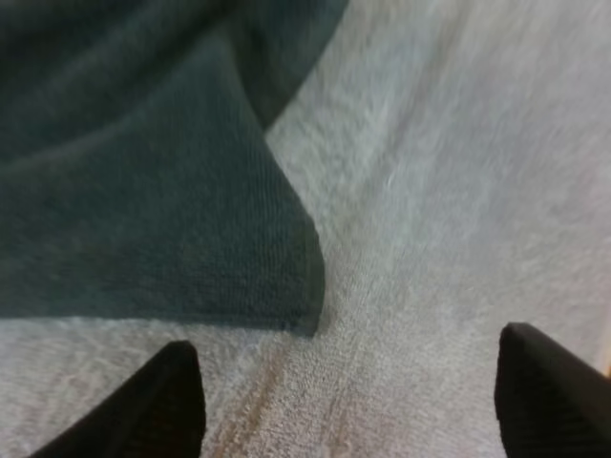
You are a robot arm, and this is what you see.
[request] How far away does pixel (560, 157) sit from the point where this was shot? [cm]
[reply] 27
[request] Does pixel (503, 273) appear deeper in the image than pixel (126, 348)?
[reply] yes
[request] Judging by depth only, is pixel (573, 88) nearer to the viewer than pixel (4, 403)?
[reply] no
